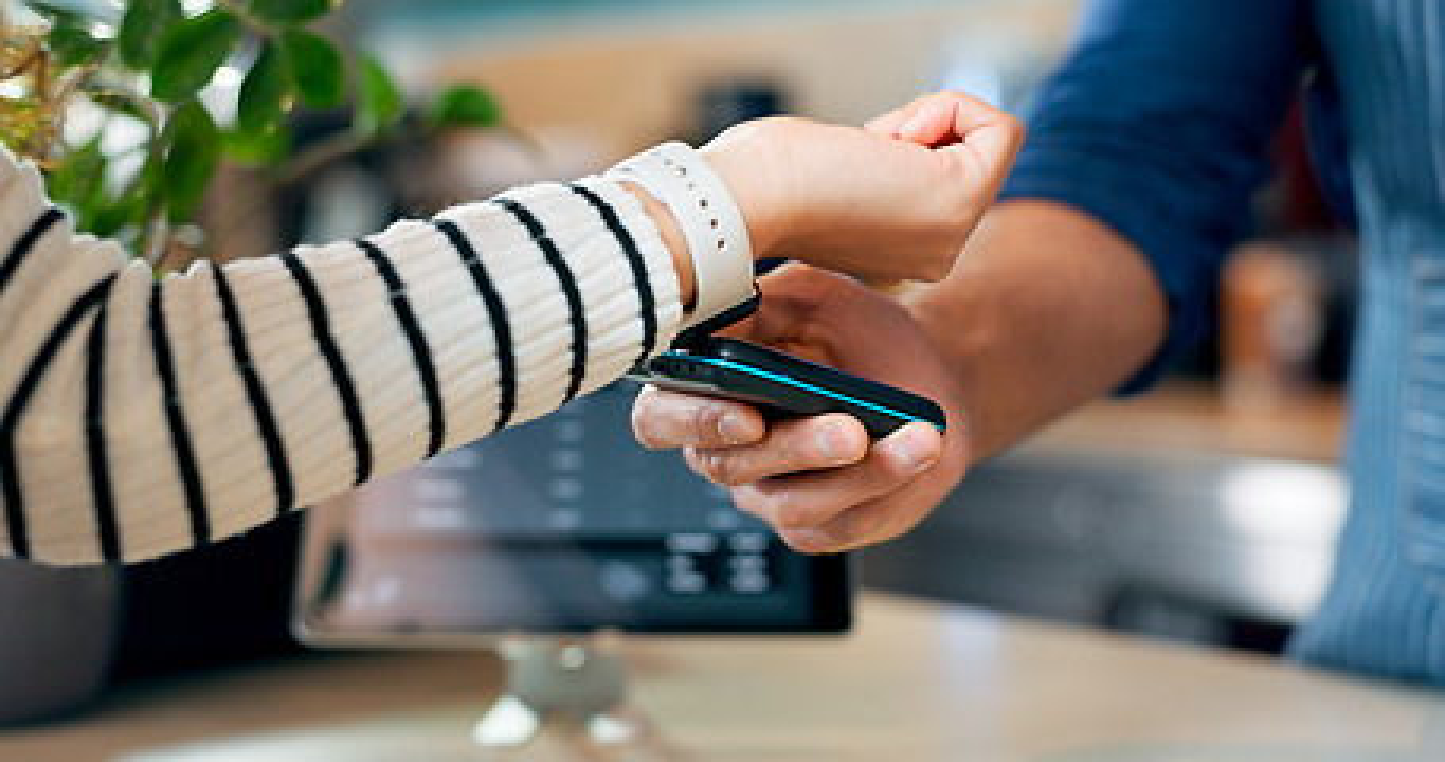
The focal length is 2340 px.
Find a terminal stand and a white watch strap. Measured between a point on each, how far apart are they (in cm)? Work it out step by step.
Terminal stand: at (560, 693), depth ≈ 119.7 cm
White watch strap: at (700, 223), depth ≈ 84.5 cm
Offset in the image plane ≈ 23.0 cm
Depth offset = 119.7 − 84.5 = 35.2 cm
Total distance = √(offset in the image plane² + depth offset²) = √(23.0² + 35.2²) = 42.0 cm
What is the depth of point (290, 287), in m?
0.814
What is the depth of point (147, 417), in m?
0.795
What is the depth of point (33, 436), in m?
0.789
